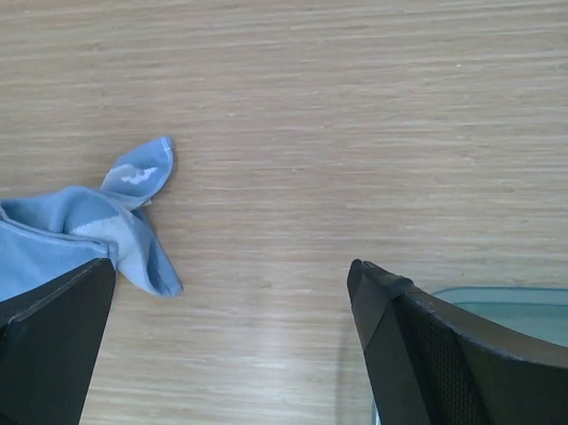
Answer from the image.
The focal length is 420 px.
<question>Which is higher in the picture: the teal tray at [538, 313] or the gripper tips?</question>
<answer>The gripper tips are higher in the picture.</answer>
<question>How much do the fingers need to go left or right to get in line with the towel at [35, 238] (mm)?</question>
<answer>About 205 mm left, I think.</answer>
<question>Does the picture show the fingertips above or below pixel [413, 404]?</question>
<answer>In the picture, the fingertips are above pixel [413, 404].</answer>
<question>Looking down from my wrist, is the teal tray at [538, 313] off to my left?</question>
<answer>no</answer>
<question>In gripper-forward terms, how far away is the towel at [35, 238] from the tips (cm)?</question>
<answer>Still 17.8 cm.</answer>
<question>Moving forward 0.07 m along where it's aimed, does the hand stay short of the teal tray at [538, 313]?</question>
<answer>yes</answer>
